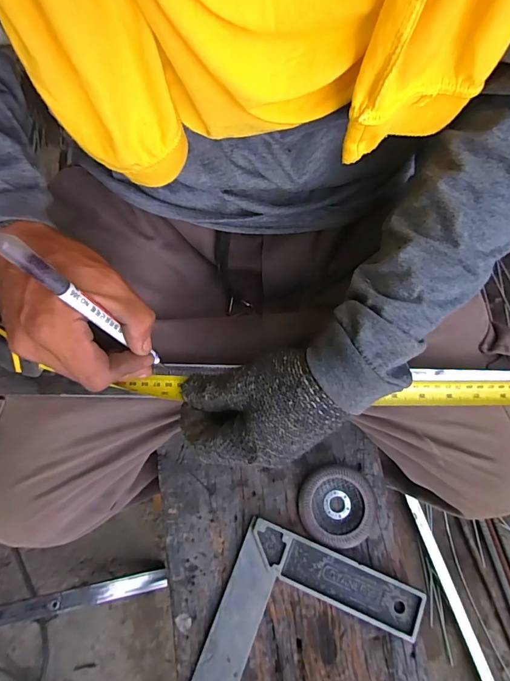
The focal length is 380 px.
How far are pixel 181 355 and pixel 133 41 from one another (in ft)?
0.75

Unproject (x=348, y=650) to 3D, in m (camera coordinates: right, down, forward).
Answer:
(0.094, 0.309, 0.404)

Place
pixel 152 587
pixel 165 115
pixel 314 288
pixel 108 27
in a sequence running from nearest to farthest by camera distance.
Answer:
pixel 108 27
pixel 165 115
pixel 314 288
pixel 152 587

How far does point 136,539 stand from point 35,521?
1.709ft

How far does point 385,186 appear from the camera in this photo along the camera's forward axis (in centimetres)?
35.7

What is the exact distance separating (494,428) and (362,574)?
0.658ft

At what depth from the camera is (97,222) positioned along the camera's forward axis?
0.34 meters

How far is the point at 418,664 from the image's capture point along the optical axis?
1.311ft

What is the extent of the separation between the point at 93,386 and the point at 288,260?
0.20m

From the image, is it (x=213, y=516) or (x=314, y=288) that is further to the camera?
(x=213, y=516)

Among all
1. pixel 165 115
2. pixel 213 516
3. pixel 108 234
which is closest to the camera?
pixel 165 115

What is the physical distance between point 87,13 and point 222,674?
529mm

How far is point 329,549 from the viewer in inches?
16.29

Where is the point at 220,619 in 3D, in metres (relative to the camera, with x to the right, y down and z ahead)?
(-0.035, 0.280, 0.406)

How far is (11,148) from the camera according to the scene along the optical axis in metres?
0.25

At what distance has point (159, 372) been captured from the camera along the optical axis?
1.108ft

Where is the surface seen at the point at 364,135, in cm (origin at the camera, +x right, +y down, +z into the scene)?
(6.3, -11.8, 21.3)

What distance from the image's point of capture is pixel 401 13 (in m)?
0.15

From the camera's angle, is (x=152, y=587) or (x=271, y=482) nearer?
(x=271, y=482)

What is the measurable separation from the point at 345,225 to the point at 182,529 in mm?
361

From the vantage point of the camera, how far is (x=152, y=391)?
0.33 metres

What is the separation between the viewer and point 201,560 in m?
0.42

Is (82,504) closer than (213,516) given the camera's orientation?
Yes
